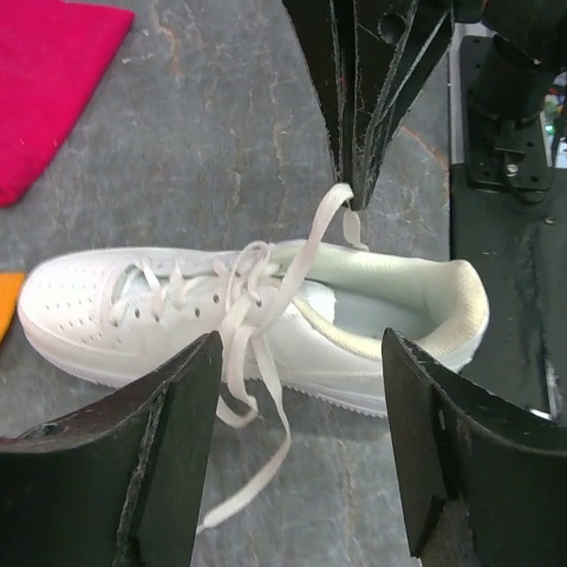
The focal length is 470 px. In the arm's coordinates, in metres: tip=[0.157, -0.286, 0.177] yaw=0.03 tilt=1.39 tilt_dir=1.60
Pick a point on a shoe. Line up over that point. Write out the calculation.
Shoe: pixel (301, 310)
Where the gripper would land: (306, 443)
Offset right in the image ≈ -0.001 m
Offset up in the image ≈ 0.040 m
Image right, in the arm's axes = (cos(yaw), sin(yaw)) = (cos(0.03), sin(0.03)) = (1.000, 0.030)
Image up, in the arm's axes = (-sin(yaw), cos(yaw)) = (-0.030, 1.000)
Move = offset right × image right + offset up × image up = -0.001 × (1.000, 0.030) + 0.040 × (-0.030, 1.000) = (-0.002, 0.040) m
Target = tip + move = (0.157, -0.286) + (-0.002, 0.040) = (0.155, -0.246) m
Length of the move = √((-0.002)² + 0.040²) = 0.040 m
Lined up already (within 0.02 m)? 0.040 ≥ 0.02, so no
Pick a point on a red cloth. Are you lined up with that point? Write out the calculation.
Red cloth: pixel (12, 67)
Where the gripper would land: (306, 443)
Offset right in the image ≈ -0.273 m
Offset up in the image ≈ 0.331 m
Image right, in the arm's axes = (cos(yaw), sin(yaw)) = (cos(0.03), sin(0.03)) = (1.000, 0.030)
Image up, in the arm's axes = (-sin(yaw), cos(yaw)) = (-0.030, 1.000)
Move = offset right × image right + offset up × image up = -0.273 × (1.000, 0.030) + 0.331 × (-0.030, 1.000) = (-0.283, 0.323) m
Target = tip + move = (0.157, -0.286) + (-0.283, 0.323) = (-0.126, 0.037) m
Length of the move = √((-0.283)² + 0.323²) = 0.429 m
Lined up (within 0.02 m)? 0.429 ≥ 0.02, so no
